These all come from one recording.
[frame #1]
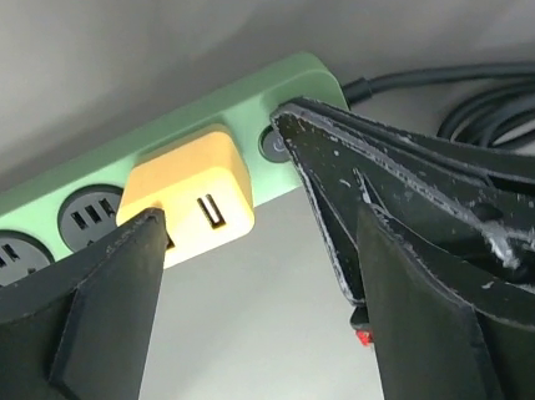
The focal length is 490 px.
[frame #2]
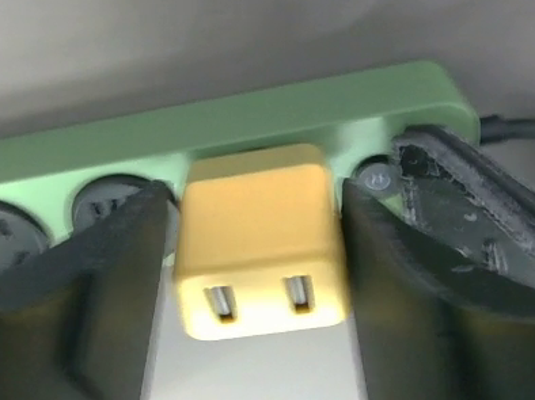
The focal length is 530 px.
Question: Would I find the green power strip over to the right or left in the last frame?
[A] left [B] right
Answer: B

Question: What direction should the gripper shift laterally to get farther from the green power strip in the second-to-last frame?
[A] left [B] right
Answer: B

